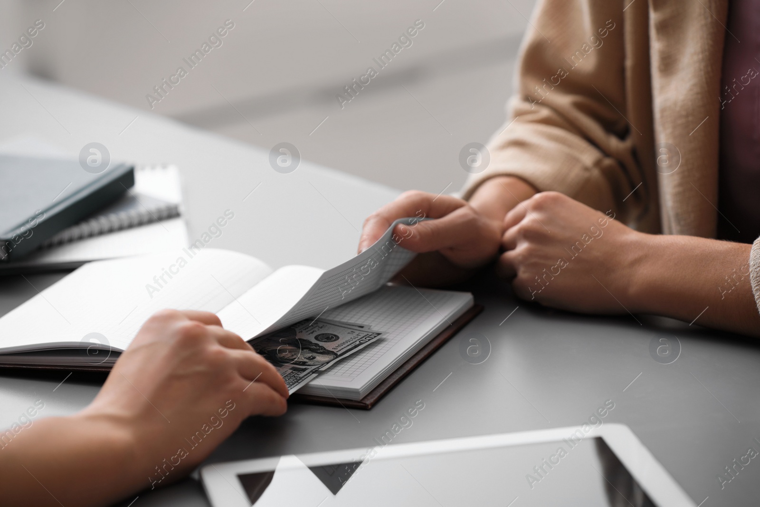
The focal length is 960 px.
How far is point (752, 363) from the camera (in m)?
0.633
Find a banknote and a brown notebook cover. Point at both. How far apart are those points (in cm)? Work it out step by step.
Banknote: at (311, 347), depth ≈ 63.7 cm
Brown notebook cover: at (398, 371), depth ≈ 62.6 cm
Difference in the image plane ≈ 6.0 cm
Depth difference = 63.7 - 62.6 = 1.1 cm
Distance = sqrt(difference in the image plane^2 + depth difference^2) = sqrt(6.0^2 + 1.1^2) = 6.1 cm
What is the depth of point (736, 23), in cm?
77.2
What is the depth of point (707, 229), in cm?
79.6
